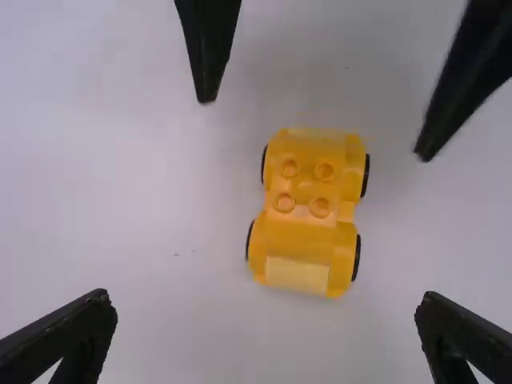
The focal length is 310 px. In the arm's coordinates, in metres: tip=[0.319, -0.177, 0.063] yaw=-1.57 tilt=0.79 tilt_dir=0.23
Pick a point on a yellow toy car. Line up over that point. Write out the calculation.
Yellow toy car: at (300, 248)
Going straight down, the gripper lands at: (301, 301)
Error right in the image ≈ 0.006 m
Error up in the image ≈ 0.026 m
Image right, in the arm's axes = (cos(yaw), sin(yaw)) = (cos(-1.57), sin(-1.57)) = (0.001, -1.000)
Image up, in the arm's axes = (-sin(yaw), cos(yaw)) = (1.000, 0.001)
Move = error right · image right + error up · image up = 0.006 · (0.001, -1.000) + 0.026 · (1.000, 0.001) = (0.026, -0.006) m
New position = tip + move = (0.319, -0.177) + (0.026, -0.006) = (0.345, -0.183) m
Distance to move = √(0.026² + (-0.006)²) = 0.027 m
Lined up before the move (within 0.02 m)? 0.027 ≥ 0.02, so no
